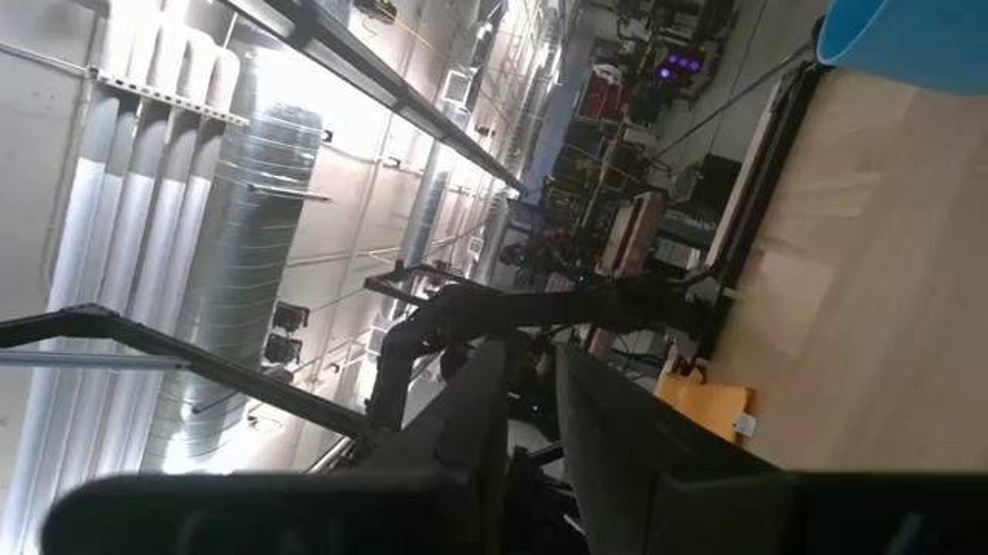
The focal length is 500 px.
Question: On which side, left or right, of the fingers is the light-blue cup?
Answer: Looks like right.

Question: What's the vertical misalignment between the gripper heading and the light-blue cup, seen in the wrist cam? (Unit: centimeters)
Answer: Just 7.7 centimetres up.

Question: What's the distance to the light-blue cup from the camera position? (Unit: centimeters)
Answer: Approximately 25.7 centimetres.

